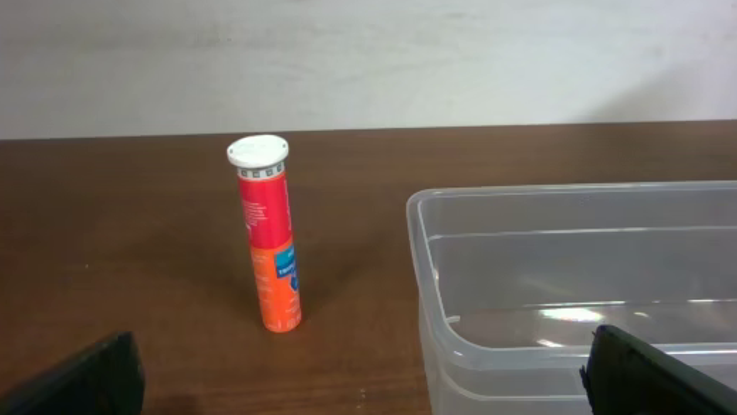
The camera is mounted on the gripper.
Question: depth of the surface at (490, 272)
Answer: 32.8 cm.

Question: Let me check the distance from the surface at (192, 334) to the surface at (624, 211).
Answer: 30.9 cm.

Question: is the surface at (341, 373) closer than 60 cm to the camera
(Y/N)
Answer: Y.

